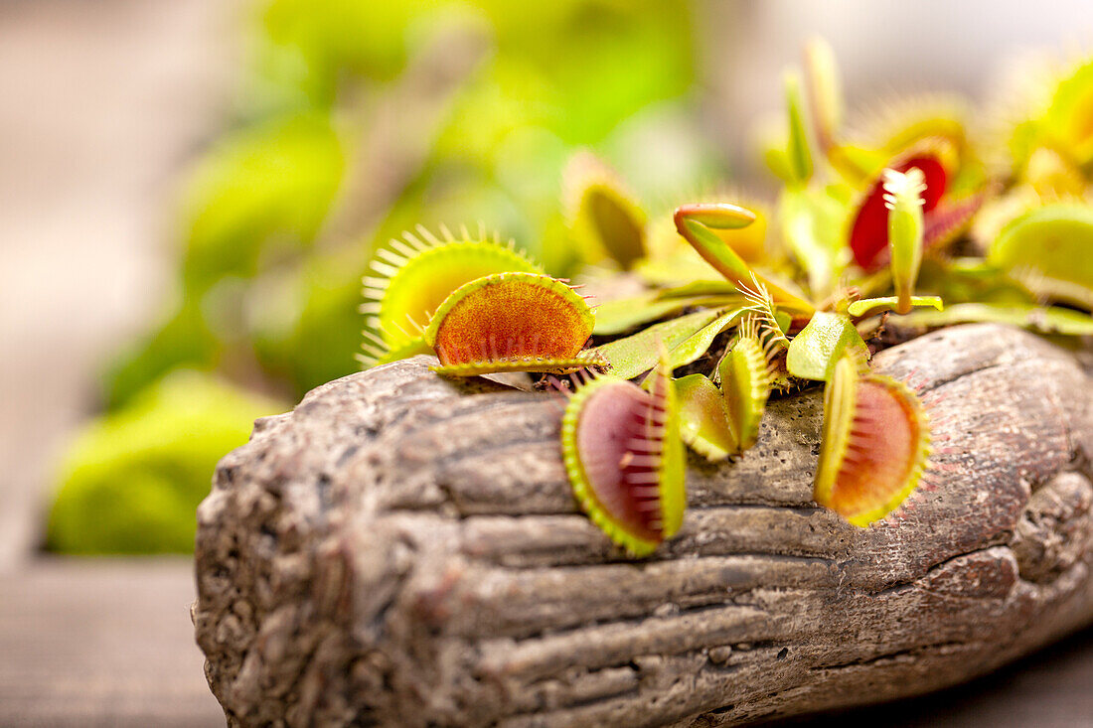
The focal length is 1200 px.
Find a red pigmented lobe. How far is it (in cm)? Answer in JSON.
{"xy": [877, 213], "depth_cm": 18.0}
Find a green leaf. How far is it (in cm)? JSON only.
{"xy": [725, 253], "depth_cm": 16.0}
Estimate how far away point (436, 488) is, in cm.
13.9
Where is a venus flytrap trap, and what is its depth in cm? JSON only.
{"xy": [627, 458], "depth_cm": 13.9}
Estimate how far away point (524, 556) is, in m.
0.138
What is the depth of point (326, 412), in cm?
14.8
